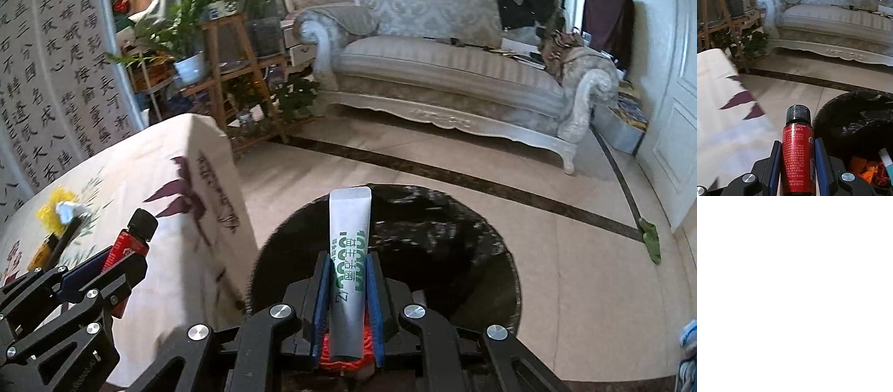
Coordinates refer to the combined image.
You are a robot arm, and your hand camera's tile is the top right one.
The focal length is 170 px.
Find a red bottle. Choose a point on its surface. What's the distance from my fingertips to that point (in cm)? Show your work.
Where the fingertips would meet: at (797, 148), depth ≈ 13.1 cm
Red bottle: at (797, 160), depth ≈ 10.3 cm
Forward = object depth − fingertip depth = 10.3 − 13.1 = -2.8 cm
Right of the fingertips ≈ 0.0 cm
Down from the fingertips ≈ 0.1 cm
Straight-line distance = √(forward² + right² + down²) = √((-2.8)² + 0.0² + 0.1²) = 2.8 cm
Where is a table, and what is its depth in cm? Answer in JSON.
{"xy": [699, 111], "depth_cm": 21.7}
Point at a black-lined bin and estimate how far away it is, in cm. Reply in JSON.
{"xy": [864, 117], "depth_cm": 33.9}
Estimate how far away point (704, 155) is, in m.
0.165
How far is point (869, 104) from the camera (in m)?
0.353
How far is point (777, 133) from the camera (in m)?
0.190
